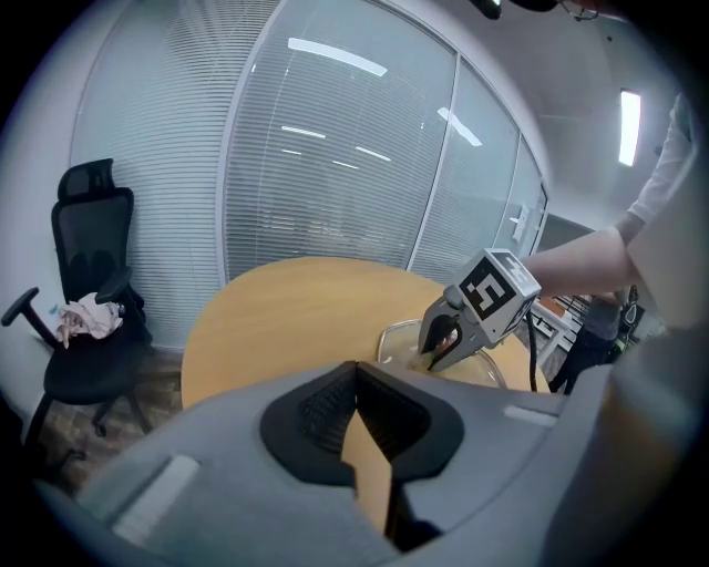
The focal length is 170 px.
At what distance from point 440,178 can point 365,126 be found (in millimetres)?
567

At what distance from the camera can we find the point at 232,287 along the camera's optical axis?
0.403 meters

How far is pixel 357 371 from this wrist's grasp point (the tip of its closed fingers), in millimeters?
12

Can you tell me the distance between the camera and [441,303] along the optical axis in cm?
23.7

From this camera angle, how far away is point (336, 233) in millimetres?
851

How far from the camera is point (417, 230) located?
1024mm

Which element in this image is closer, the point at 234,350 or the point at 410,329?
the point at 234,350

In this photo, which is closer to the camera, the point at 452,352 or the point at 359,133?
the point at 452,352

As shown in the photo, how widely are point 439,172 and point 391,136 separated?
1.245 feet

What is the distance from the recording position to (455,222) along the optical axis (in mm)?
1107

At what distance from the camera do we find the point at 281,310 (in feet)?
1.219

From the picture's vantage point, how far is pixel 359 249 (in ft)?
3.093

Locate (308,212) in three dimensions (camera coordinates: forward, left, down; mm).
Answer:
(754, 216, -327)

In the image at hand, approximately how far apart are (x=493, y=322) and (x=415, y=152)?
1.023 meters

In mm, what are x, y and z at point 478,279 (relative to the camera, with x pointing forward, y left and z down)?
(161, -138, -1)

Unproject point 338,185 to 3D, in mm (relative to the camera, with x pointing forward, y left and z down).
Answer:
(744, 74, -459)

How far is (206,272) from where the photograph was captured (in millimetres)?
683

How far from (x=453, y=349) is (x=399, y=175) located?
918 mm

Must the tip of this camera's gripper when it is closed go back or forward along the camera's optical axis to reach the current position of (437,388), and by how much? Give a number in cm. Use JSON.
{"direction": "back", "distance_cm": 4.3}

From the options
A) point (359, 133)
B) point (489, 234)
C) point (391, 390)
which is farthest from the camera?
point (489, 234)

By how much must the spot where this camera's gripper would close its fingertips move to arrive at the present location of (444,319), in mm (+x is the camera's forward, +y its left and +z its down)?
(130, -135, 8)

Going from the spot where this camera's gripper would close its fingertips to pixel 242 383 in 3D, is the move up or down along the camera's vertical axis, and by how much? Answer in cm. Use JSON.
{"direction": "down", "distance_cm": 9.7}

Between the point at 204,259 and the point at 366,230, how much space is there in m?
0.853

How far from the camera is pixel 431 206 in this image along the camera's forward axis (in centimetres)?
96.9

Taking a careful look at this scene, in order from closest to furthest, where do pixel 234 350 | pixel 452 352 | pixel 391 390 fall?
pixel 391 390 < pixel 452 352 < pixel 234 350

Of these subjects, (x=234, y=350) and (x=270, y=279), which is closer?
(x=234, y=350)

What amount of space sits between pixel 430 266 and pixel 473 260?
113.8 centimetres
